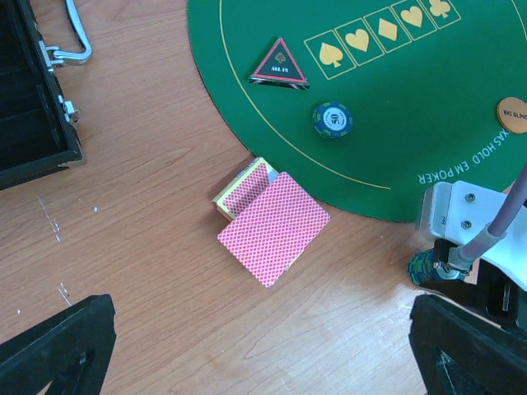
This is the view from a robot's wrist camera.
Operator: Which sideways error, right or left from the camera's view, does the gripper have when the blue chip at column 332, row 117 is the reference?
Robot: Left.
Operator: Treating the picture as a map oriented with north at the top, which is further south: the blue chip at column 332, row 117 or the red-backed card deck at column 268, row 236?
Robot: The red-backed card deck.
